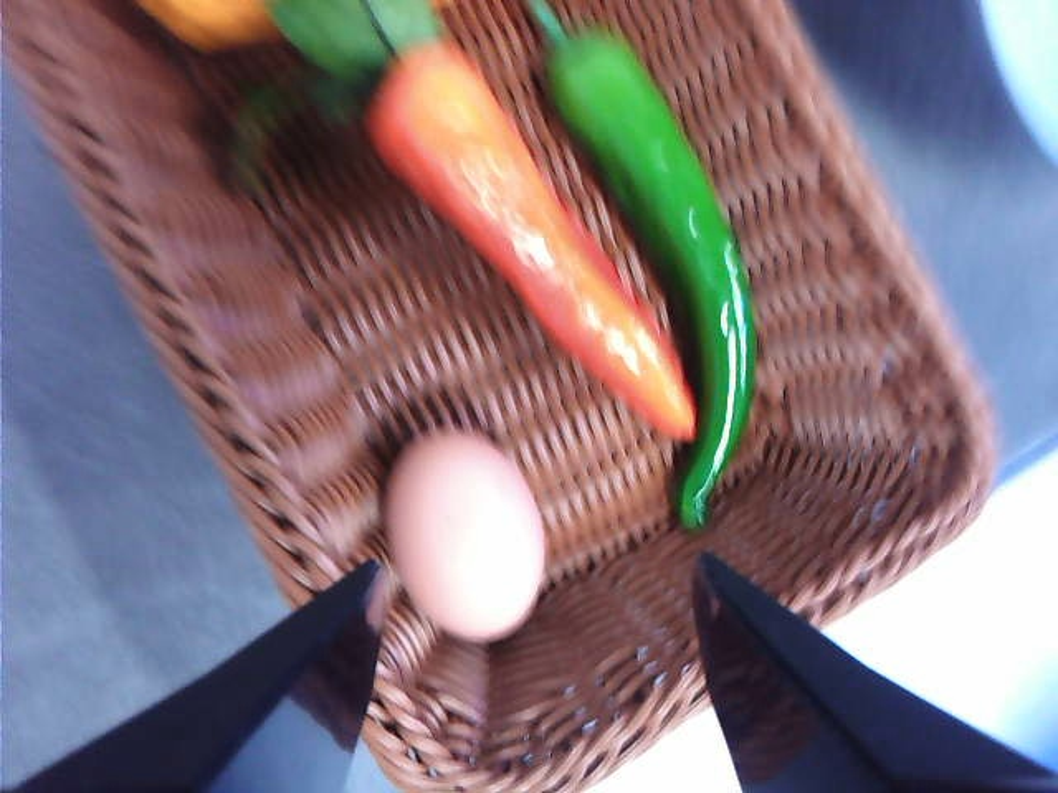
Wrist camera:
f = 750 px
Of the brown wicker basket at [217, 331] and the orange carrot at [529, 232], the camera is farther from the orange carrot.
As the crow flies, the brown wicker basket at [217, 331] to the pinkish egg at [465, 532] is 8.4cm.
The pinkish egg at [465, 532] measures 4.4cm across.
The z-distance from the camera to the green chili at [678, 232] is 23.8cm.
